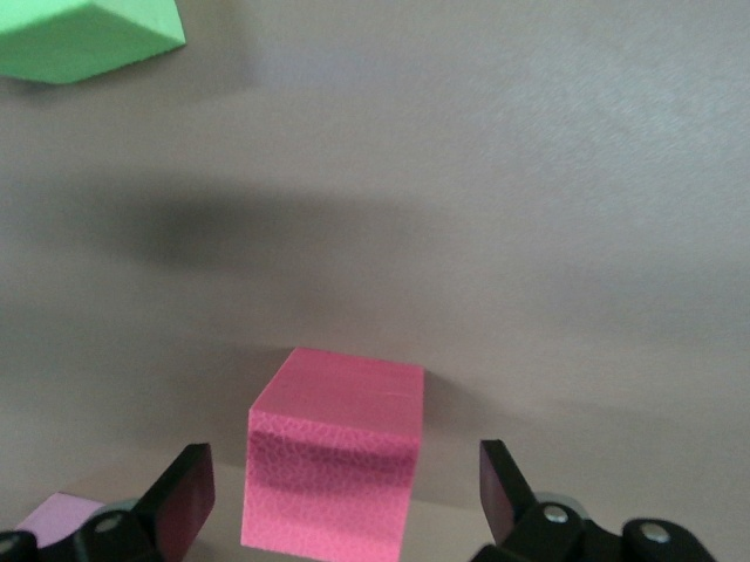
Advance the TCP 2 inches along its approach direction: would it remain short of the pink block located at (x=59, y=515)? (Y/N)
Y
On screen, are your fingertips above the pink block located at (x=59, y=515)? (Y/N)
Y.
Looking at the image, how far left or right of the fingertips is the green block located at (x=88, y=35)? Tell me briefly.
For the green block located at (x=88, y=35): 3.4 inches left.
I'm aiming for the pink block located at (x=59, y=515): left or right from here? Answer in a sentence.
For the pink block located at (x=59, y=515), it's left.
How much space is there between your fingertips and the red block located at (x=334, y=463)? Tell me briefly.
0.3 inches away.
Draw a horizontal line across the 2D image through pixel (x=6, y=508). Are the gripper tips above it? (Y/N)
Y.
